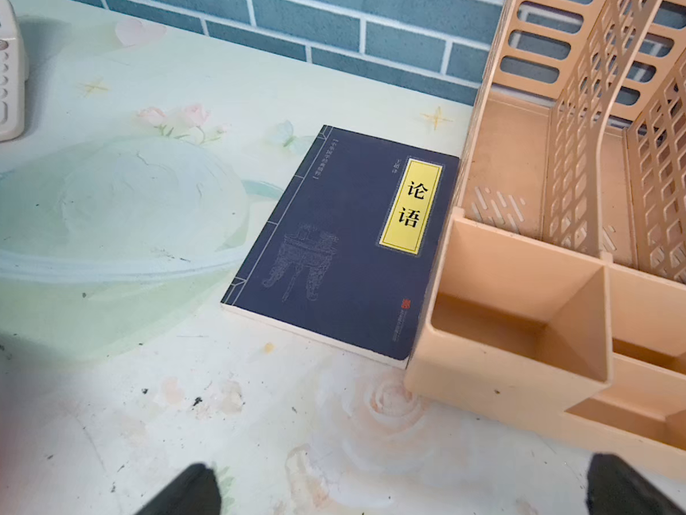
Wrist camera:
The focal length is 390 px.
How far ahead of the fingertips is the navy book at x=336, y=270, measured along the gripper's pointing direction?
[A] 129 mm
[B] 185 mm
B
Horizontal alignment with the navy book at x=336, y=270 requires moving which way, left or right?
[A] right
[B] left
B
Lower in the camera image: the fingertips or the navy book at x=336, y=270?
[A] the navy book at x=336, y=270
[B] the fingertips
B
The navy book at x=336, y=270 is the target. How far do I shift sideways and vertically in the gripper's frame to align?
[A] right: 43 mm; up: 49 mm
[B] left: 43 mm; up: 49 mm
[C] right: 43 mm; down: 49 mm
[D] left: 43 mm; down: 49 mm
D
